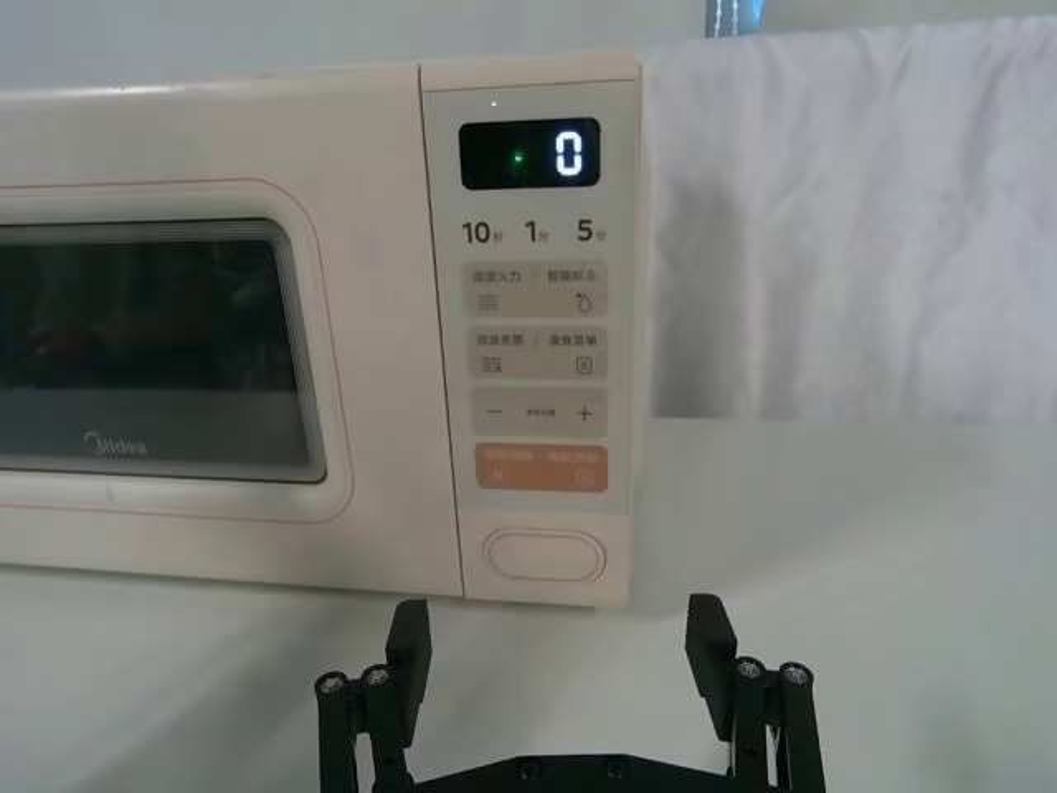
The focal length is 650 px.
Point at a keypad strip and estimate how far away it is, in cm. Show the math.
Position in the image: (532, 331)
Edge pixels: (469, 353), (606, 353)
Span in pixels = 606 - 469 = 137 px
True span: about 5.7 cm
Distance = focal length * true span / span in pixels = 650 * 5.7 / 137 = 27.0 cm
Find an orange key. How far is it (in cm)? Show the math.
Position in the image: (542, 468)
Edge pixels: (476, 467), (606, 467)
Span in pixels = 606 - 476 = 130 px
True span: about 5.8 cm
Distance = focal length * true span / span in pixels = 650 * 5.8 / 130 = 29.0 cm
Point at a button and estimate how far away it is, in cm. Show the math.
Position in the image: (545, 550)
Edge pixels: (484, 552), (605, 558)
Span in pixels = sqrt((605 - 484)^2 + (558 - 552)^2) = 121 px
True span: about 5.7 cm
Distance = focal length * true span / span in pixels = 650 * 5.7 / 121 = 30.6 cm
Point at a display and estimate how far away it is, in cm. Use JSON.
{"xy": [529, 154], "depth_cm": 24.2}
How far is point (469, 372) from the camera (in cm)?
27.9
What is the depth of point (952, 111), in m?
0.53
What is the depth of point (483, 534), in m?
0.31
